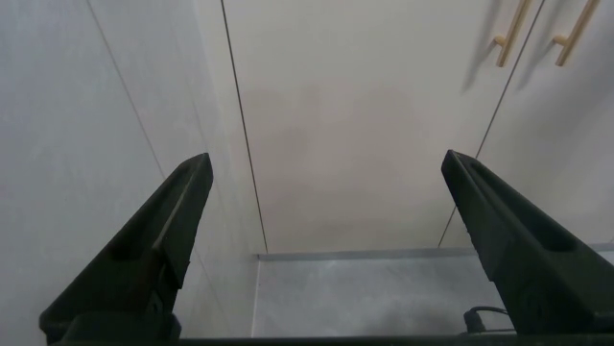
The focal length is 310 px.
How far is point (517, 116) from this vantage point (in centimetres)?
48.5

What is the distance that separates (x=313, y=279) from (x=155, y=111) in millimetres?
622

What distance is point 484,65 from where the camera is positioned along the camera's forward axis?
1.398ft

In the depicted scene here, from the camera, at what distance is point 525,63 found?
0.426m

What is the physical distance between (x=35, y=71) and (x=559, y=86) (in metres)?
0.591

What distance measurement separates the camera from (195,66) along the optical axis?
0.349 m

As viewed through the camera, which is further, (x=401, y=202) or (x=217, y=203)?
(x=401, y=202)

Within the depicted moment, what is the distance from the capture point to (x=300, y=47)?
40.3 centimetres

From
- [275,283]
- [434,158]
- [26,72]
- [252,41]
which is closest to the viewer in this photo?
[26,72]

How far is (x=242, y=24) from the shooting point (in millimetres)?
380

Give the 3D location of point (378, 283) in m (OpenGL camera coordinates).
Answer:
(0.182, -0.263, -0.778)

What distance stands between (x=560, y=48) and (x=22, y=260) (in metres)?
0.582

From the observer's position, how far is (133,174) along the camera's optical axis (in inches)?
8.79

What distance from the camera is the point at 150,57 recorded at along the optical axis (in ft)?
0.822

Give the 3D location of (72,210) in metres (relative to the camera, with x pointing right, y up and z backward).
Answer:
(-0.122, -0.017, -0.162)

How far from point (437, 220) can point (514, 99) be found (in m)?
0.289

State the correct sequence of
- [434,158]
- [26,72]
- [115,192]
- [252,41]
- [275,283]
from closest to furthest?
[26,72], [115,192], [252,41], [434,158], [275,283]

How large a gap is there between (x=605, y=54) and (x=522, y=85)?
0.104 meters

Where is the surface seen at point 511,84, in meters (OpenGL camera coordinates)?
(0.298, 0.135, -0.446)

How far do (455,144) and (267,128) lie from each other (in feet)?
1.029

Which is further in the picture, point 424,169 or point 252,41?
point 424,169

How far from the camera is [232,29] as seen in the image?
0.384m

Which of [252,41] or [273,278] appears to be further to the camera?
[273,278]
